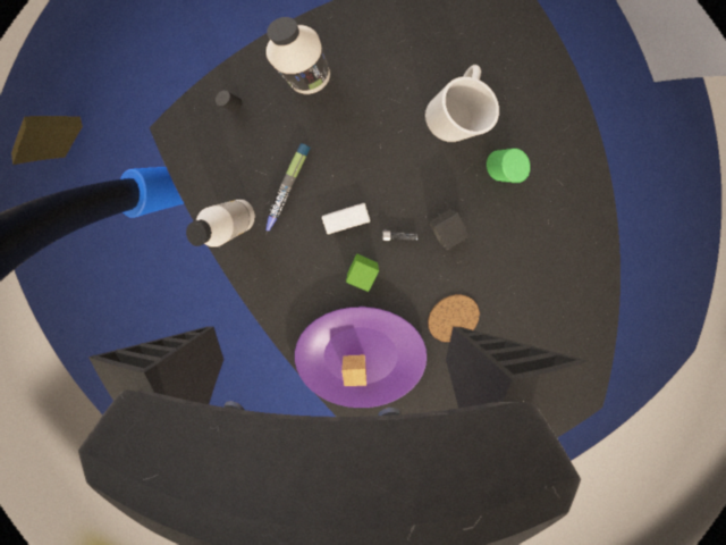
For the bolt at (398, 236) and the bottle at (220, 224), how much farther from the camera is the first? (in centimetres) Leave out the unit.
9.4
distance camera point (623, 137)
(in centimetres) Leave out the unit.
101.2
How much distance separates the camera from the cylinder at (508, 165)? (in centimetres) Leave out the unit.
30.4
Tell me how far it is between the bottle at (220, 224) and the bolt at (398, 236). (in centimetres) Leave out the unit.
24.3
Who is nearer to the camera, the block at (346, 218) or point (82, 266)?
block at (346, 218)
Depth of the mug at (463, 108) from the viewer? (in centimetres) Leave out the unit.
32.0
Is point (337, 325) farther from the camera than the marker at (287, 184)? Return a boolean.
true
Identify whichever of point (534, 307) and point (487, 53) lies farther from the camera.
point (534, 307)
